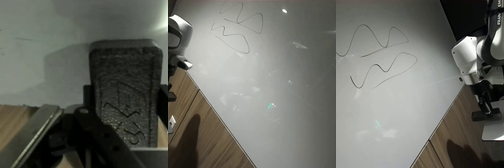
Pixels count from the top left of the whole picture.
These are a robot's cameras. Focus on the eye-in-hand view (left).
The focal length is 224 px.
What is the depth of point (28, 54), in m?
0.204
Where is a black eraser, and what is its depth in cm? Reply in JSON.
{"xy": [126, 63], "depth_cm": 15.3}
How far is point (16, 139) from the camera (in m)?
0.098
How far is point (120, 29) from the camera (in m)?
0.188
